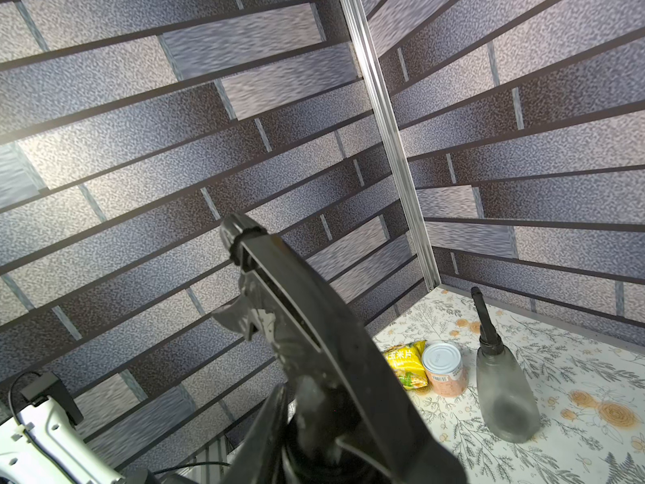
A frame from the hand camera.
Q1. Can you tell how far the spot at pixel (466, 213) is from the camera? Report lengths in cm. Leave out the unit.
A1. 69.0

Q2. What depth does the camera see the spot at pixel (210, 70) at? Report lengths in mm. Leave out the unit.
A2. 574

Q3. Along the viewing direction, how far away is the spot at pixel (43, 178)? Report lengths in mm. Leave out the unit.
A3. 485

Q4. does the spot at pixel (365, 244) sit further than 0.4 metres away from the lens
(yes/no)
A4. yes

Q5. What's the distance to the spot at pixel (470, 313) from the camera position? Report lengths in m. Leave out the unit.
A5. 0.688

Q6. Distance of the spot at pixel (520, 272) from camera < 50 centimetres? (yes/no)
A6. no

